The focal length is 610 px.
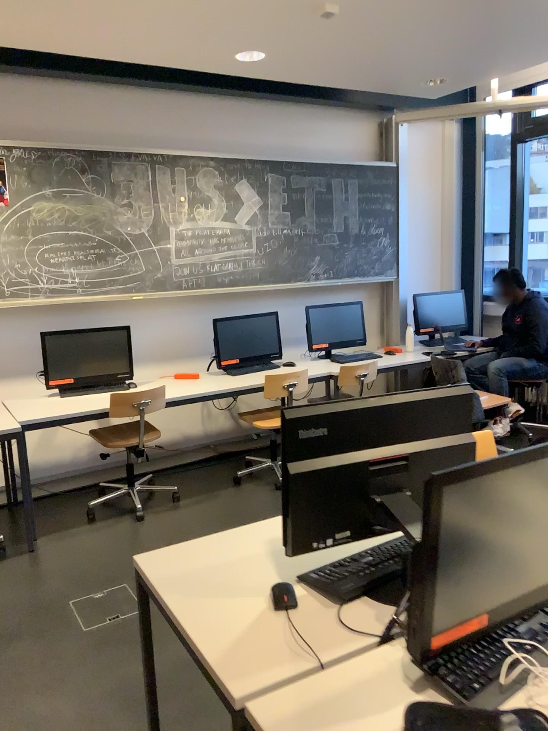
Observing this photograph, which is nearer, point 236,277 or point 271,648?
point 271,648

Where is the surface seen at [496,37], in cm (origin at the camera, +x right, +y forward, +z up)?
(133, 361, 190)

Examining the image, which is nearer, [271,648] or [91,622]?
[271,648]

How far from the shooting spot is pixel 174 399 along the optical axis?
4090 millimetres

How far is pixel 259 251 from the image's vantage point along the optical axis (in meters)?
4.92

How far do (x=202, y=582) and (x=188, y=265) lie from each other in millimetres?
3307

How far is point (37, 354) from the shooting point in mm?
4316

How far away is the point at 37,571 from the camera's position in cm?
317

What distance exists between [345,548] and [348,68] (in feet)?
11.5

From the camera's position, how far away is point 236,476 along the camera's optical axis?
177 inches

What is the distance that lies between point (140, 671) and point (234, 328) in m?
2.77

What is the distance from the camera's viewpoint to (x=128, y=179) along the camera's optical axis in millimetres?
4297

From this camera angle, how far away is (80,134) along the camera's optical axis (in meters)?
4.30

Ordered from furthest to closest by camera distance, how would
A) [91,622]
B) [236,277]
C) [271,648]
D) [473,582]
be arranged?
[236,277] > [91,622] > [271,648] > [473,582]

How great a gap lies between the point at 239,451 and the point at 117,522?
141cm

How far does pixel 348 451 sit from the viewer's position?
5.14ft

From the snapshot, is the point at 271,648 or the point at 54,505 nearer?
the point at 271,648

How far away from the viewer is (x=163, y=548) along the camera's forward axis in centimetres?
179

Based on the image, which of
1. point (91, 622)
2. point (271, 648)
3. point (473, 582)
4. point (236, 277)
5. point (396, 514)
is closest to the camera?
point (473, 582)

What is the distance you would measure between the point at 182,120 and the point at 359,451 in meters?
3.87

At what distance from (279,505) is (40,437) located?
3.41 m

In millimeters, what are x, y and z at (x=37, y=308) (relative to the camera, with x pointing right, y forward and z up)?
(-1642, 4234, 342)

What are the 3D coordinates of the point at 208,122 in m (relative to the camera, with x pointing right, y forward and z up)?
(-0.51, 4.81, 1.86)
